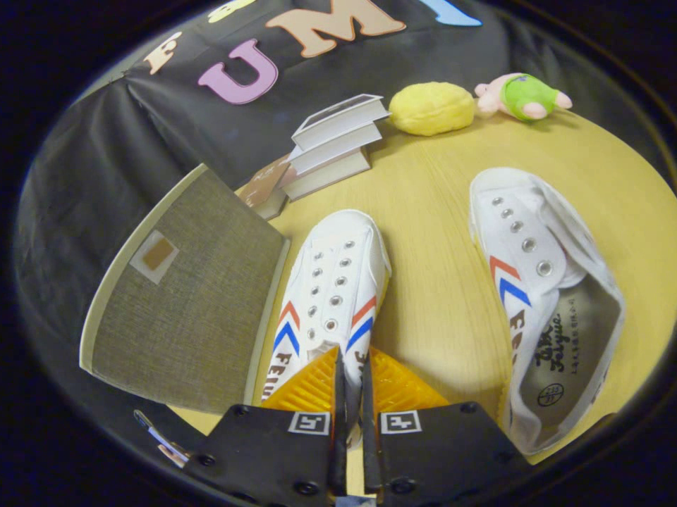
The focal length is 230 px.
Operator: What distance is point x=431, y=163 from the camera at?
Robot: 0.300 metres.
Operator: dist the storage box near x=182, y=295 to the stacked books near x=334, y=144?
Robot: 0.341 metres.
Operator: Distance from point x=240, y=227 to point x=395, y=405?
Robot: 0.257 metres.
Operator: Is the camera more than 0.5 metres away from point x=399, y=270? Write 1 for yes and 0 for no.
Robot: 0
